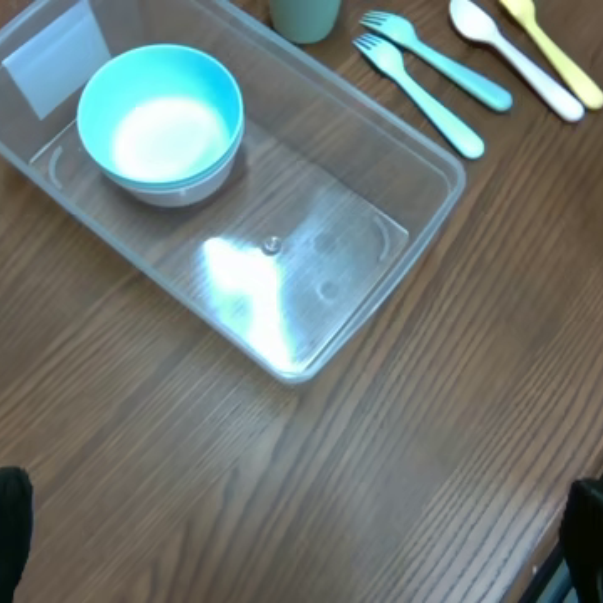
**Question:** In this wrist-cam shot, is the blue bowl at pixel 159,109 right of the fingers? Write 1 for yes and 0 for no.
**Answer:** 0

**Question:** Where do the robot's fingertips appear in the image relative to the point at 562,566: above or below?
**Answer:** In the image, the robot's fingertips are above the point at 562,566.

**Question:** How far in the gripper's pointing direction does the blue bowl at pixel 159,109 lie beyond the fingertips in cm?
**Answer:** 40 centimetres more.

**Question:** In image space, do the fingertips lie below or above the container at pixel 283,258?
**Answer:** In the 2D image, the fingertips are below the container at pixel 283,258.

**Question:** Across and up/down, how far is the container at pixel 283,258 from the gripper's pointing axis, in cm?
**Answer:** Go 1 centimetre left and 9 centimetres down.

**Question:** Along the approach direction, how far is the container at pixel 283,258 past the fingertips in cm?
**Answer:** 34 centimetres in the pointing direction.

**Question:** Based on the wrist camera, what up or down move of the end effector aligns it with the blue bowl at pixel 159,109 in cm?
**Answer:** Nudge it 2 centimetres up.

